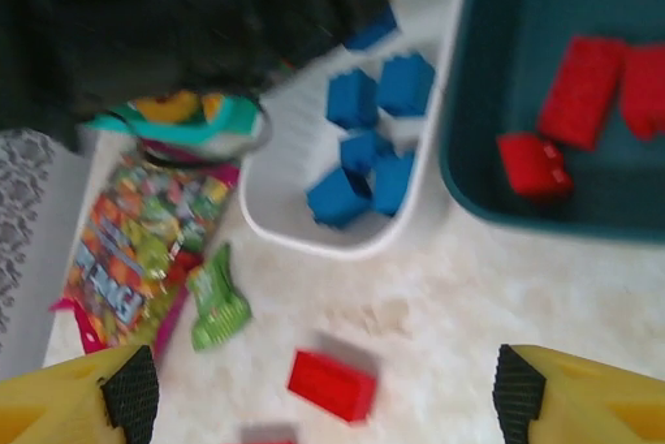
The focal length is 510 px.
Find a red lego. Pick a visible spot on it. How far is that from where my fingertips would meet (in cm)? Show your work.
Where the fingertips would meet: at (327, 370), depth ~ 9.3 cm
Red lego: at (660, 70), depth ~ 27.1 cm
Forward = object depth - fingertip depth = 27.1 - 9.3 = 17.8 cm
Right of the fingertips ~ 17.9 cm
Down from the fingertips ~ -9.2 cm
Total distance = sqrt(forward**2 + right**2 + down**2) = sqrt(17.8**2 + 17.9**2 + (-9.2)**2) = 26.9 cm
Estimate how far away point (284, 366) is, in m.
0.417
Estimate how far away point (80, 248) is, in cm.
58.3
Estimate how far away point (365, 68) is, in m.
0.448
